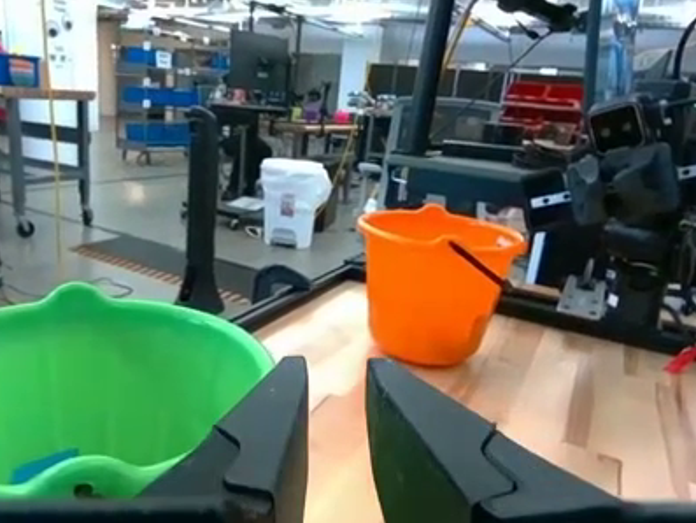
Relative to the jaws and in their own frame, the green bucket @ [55, 401] is 13 cm left, 10 cm down and 15 cm forward.
